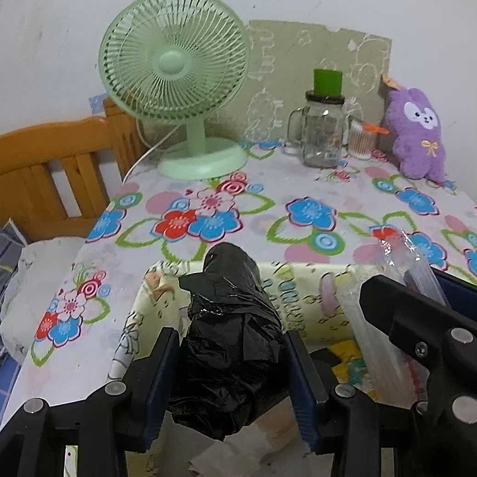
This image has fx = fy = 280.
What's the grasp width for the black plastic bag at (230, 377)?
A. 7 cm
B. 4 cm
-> B
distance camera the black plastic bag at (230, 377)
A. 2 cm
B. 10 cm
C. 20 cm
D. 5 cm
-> B
